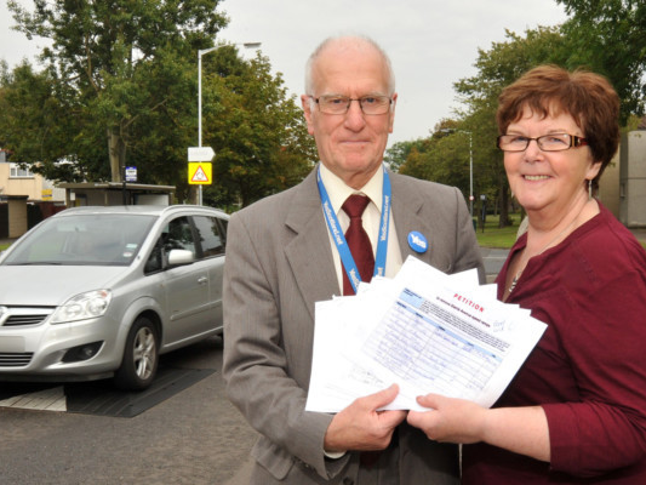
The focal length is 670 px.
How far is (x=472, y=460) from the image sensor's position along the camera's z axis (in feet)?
6.51

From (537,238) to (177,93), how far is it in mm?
28542

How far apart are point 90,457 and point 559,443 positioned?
4203 mm

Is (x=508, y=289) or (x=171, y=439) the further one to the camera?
(x=171, y=439)

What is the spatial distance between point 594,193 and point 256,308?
1.10 m

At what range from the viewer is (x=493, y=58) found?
4426 cm

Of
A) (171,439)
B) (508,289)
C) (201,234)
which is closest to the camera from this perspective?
(508,289)

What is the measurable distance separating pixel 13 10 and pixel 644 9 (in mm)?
25375

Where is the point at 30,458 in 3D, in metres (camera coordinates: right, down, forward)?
(-2.17, 1.60, 4.94)

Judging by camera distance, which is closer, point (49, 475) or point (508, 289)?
point (508, 289)

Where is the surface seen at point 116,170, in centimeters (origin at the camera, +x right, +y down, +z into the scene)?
(-945, -331, 3066)

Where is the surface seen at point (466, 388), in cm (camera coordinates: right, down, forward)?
(35, 36, 168)

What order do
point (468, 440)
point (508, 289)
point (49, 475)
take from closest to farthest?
point (468, 440) < point (508, 289) < point (49, 475)

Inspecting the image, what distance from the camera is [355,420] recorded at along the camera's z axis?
1.67 metres

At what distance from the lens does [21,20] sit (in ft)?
96.4

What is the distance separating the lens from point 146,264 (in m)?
7.21

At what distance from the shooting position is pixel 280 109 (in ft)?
141

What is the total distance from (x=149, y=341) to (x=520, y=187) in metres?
5.72

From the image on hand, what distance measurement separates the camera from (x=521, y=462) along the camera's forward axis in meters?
1.85

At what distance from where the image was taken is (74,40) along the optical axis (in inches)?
1179

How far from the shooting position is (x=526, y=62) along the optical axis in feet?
142

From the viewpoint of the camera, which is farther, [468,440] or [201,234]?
[201,234]

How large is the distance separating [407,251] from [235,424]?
14.2 feet
